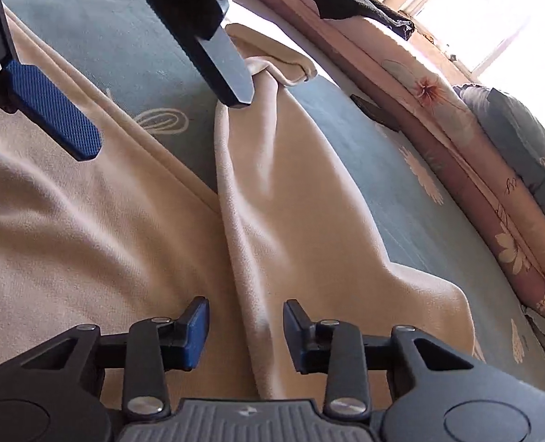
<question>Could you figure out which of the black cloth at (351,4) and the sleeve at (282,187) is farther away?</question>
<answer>black cloth</answer>
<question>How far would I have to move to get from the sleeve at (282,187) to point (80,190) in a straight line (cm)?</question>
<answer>12.7</answer>
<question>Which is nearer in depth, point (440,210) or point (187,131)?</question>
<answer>point (187,131)</answer>
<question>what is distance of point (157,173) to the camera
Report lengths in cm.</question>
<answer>20.4</answer>
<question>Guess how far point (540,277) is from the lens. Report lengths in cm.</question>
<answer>74.0</answer>
